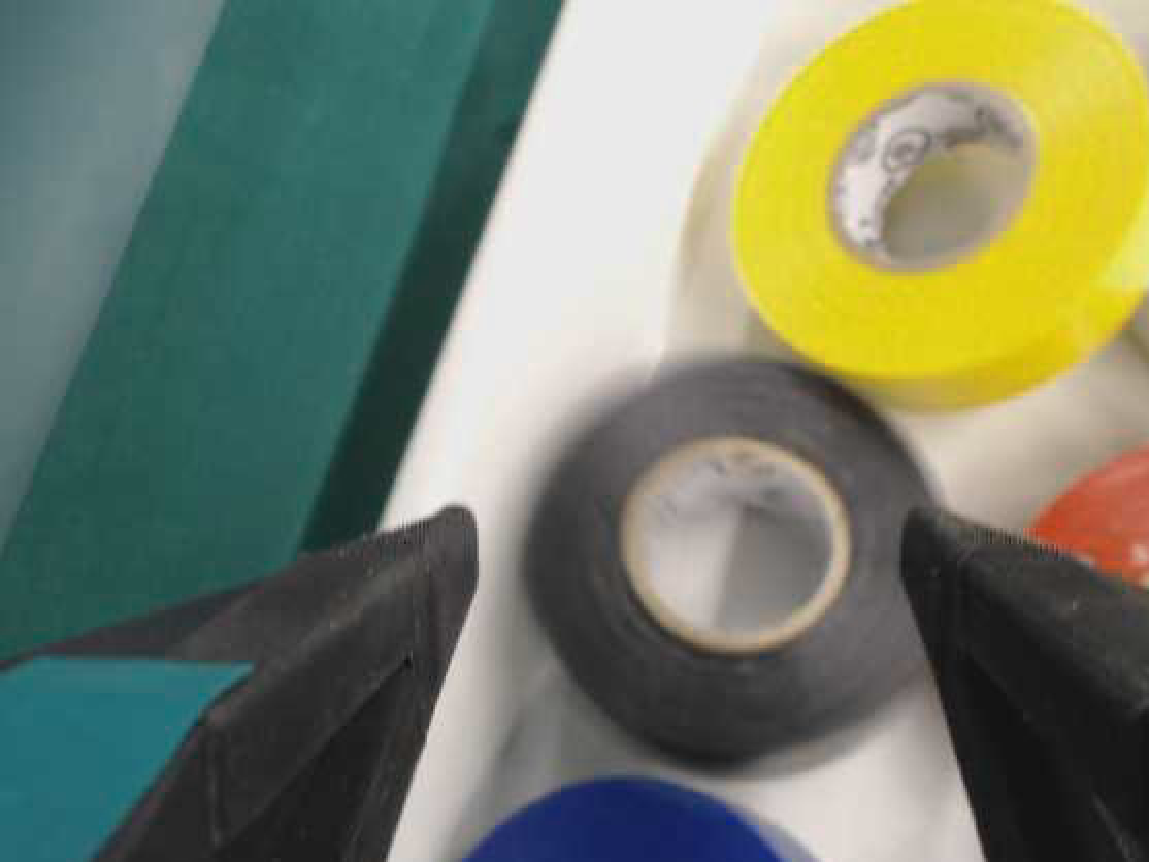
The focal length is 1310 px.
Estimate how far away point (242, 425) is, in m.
0.26
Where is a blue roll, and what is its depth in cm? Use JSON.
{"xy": [638, 856], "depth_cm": 19.8}
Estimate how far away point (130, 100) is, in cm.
29.2
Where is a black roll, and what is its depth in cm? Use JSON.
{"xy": [599, 619], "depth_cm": 22.8}
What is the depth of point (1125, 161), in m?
0.21
